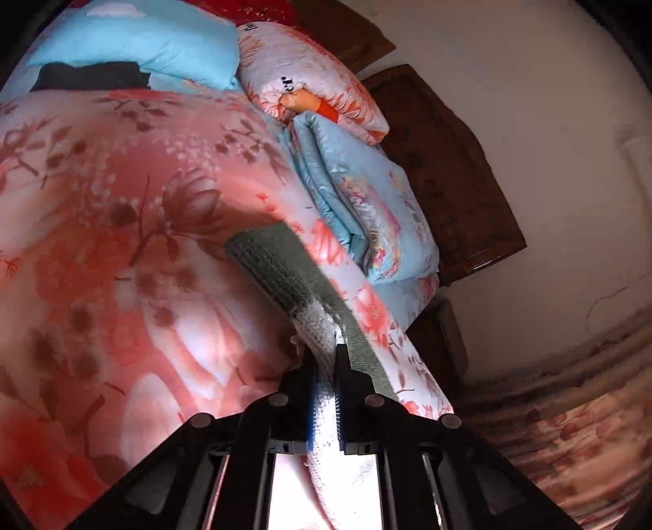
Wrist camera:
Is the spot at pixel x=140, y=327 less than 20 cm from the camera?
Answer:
yep
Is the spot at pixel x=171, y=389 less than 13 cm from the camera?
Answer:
yep
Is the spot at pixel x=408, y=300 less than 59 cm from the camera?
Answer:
nope
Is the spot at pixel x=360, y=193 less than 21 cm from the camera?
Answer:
nope
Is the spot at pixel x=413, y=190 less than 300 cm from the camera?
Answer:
yep
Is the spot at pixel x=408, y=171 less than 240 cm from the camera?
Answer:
yep
